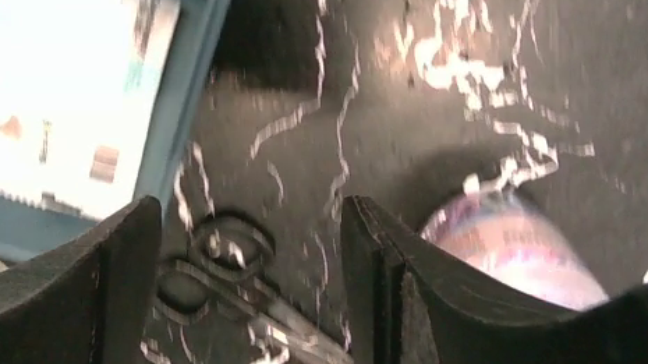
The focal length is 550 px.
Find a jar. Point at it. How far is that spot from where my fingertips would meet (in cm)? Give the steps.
Where the fingertips would meet: pixel (249, 205), depth ~ 14.9 cm
Jar: pixel (516, 237), depth ~ 17.8 cm
Ahead = object depth - fingertip depth = 17.8 - 14.9 = 2.9 cm
Right of the fingertips ~ 8.5 cm
Down from the fingertips ~ 1.4 cm
Total distance = sqrt(ahead**2 + right**2 + down**2) = sqrt(2.9**2 + 8.5**2 + 1.4**2) = 9.1 cm
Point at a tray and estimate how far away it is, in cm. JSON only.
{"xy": [216, 12], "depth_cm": 17.7}
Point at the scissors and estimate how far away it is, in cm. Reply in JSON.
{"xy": [278, 324], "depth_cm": 23.9}
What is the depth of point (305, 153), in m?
0.202
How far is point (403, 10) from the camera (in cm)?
17.7
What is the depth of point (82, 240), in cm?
10.4
